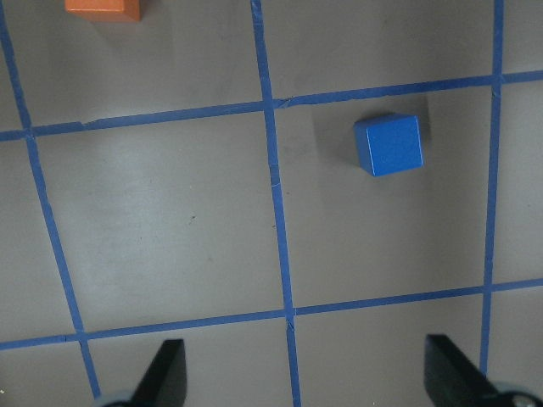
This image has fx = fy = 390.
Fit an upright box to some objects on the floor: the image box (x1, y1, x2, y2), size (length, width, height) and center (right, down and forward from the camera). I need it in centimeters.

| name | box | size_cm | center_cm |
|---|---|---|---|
| blue cube | [355, 114, 423, 176] | [5.3, 5.2, 5.2] | [11.2, -6.1, 39.2] |

